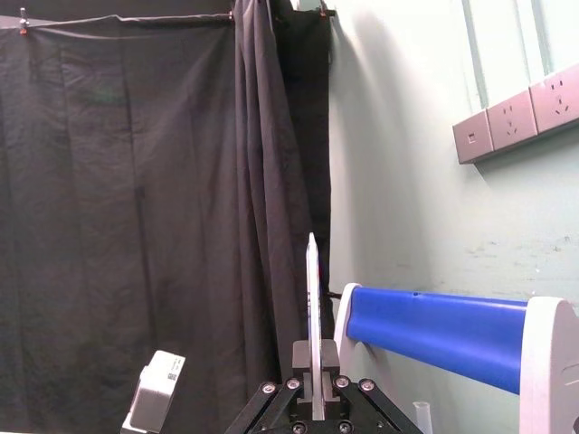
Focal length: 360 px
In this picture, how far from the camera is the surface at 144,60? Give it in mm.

1191 mm

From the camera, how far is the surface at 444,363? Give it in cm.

33.0 cm

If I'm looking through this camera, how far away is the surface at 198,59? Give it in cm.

121.0 cm

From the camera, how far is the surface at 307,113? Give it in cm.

123.2 cm

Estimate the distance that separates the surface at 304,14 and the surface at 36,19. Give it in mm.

899 mm

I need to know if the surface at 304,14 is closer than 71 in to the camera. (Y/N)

Y

